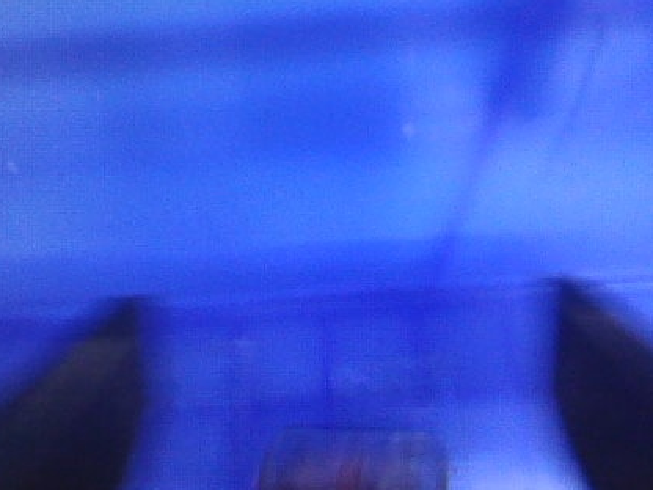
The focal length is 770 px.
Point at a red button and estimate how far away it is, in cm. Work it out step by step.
Pixel: (352, 478)
Opposite edges: (258, 477), (446, 477)
Apparent size = 446 - 258 = 188 px
Physical size ≈ 3.9 cm
Distance from the camera = focal length · physical size / apparent size = 770 · 3.9 / 188 = 16.0 cm
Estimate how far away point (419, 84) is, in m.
0.077
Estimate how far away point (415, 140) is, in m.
0.090
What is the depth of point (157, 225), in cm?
11.3
